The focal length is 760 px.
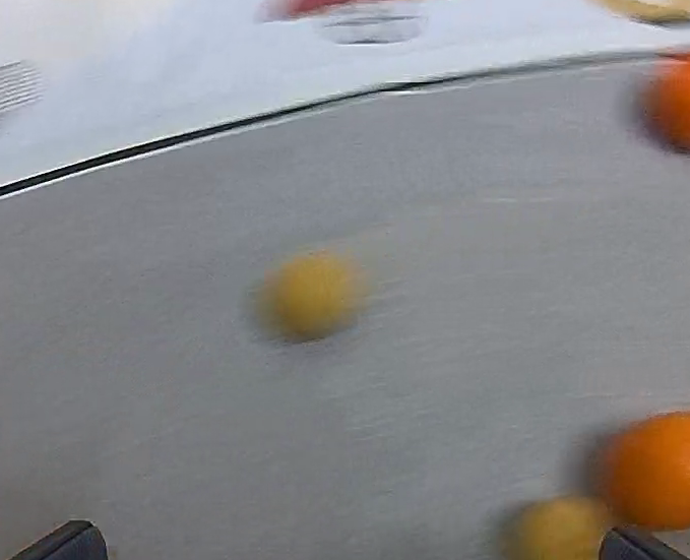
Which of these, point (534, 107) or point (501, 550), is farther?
point (534, 107)

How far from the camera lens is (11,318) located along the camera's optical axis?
0.253 meters

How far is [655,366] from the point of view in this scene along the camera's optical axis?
0.748ft

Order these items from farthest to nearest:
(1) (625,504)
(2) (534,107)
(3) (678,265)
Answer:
(2) (534,107) > (3) (678,265) > (1) (625,504)

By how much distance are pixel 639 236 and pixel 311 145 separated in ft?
0.413

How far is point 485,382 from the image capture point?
0.229 meters

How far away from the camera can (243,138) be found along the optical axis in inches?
11.40

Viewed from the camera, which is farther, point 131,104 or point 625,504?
point 131,104

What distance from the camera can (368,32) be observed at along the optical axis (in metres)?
0.319

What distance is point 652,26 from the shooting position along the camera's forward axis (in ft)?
1.031

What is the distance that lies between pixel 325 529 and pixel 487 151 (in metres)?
0.151

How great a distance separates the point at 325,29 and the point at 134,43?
0.086 m

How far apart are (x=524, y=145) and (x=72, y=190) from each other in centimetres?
17.5

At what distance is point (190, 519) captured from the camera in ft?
0.692

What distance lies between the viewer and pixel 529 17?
0.320 meters

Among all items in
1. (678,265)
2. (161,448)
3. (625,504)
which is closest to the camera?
(625,504)

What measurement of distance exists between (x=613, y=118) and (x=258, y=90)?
0.143 meters

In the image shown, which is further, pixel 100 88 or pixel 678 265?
pixel 100 88

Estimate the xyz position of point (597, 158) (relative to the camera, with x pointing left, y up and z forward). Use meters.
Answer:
(-0.095, 0.048, 0.275)

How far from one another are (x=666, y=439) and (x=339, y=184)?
0.478ft

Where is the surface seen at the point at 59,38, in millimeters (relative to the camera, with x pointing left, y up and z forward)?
(134, 116, 328)

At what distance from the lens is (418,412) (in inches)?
8.87

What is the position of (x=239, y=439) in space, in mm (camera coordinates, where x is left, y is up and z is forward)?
(32, -48, 224)
